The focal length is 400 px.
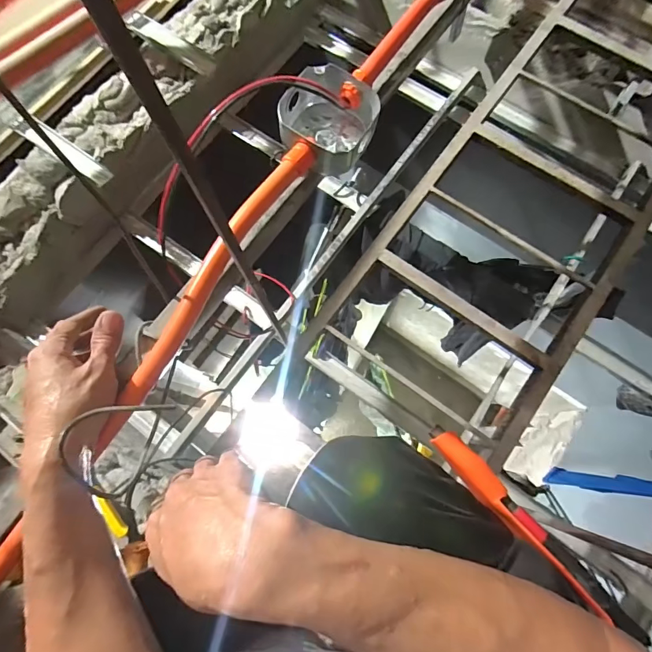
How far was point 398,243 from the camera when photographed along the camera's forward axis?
3.721 ft

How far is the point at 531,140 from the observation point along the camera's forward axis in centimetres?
127.2

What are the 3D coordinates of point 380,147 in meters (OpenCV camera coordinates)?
(0.241, -0.790, 1.760)

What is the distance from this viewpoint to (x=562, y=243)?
1661mm

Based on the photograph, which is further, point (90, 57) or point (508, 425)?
point (90, 57)

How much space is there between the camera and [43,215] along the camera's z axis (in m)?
1.042

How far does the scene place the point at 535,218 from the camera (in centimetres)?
171.8

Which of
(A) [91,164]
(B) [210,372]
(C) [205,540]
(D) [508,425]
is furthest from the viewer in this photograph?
(B) [210,372]

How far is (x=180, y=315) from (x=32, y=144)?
1045mm

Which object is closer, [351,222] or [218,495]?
[218,495]

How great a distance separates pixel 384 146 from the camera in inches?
69.36

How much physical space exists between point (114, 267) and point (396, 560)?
1283 mm

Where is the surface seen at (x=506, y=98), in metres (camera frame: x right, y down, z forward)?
(0.561, -0.708, 1.241)

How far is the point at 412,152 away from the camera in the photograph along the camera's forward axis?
1148 mm

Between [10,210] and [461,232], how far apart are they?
1.858 m

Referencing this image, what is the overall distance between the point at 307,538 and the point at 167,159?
123.2cm

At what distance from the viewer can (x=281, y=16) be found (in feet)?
4.015

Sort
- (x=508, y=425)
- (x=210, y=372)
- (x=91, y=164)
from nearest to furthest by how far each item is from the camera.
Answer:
(x=508, y=425), (x=91, y=164), (x=210, y=372)

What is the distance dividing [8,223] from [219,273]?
0.962 meters

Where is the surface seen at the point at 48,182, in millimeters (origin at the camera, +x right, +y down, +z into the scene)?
(-712, -368, 1022)

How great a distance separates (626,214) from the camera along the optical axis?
2.556ft

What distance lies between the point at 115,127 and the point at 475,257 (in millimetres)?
1687

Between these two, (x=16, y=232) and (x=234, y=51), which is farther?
(x=234, y=51)
